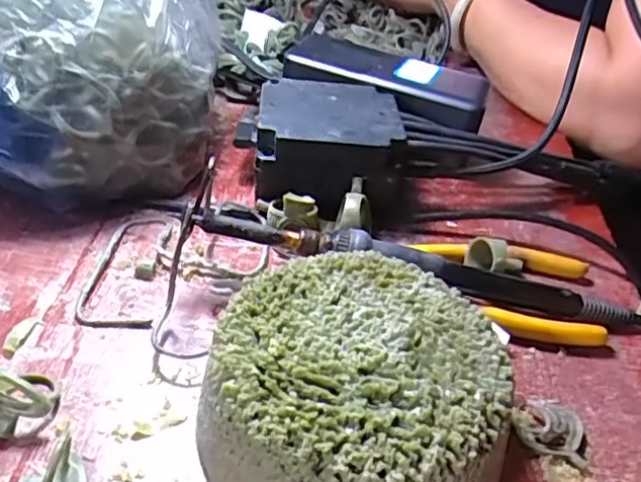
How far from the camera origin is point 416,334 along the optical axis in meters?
0.206

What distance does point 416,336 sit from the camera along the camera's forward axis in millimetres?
206

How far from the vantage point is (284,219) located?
0.300 meters

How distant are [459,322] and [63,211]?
0.213 m

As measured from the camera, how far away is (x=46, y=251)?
0.945 feet

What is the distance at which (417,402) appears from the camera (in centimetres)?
18.5

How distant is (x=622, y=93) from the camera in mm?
399

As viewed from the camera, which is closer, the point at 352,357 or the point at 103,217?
the point at 352,357

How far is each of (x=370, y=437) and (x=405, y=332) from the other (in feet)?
0.141

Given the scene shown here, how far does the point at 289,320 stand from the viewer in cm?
20.6

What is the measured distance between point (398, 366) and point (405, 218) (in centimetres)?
15.3

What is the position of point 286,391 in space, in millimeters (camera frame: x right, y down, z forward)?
(-10, 46, 186)

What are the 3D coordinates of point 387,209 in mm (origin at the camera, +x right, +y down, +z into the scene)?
(37, -17, 329)

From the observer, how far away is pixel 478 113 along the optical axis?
35.5cm

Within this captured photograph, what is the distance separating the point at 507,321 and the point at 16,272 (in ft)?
0.738

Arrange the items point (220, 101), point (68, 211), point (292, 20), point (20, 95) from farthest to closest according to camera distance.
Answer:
point (292, 20) > point (220, 101) > point (68, 211) > point (20, 95)

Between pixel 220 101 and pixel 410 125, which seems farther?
pixel 220 101

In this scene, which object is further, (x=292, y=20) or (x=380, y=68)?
(x=292, y=20)

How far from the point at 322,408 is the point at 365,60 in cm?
26.8

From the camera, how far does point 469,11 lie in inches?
19.35

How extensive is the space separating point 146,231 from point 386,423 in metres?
0.182

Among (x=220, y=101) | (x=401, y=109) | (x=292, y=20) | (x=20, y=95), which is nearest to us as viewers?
(x=20, y=95)

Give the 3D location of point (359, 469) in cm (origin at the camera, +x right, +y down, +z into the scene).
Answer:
(1.1, 6.4, 16.8)
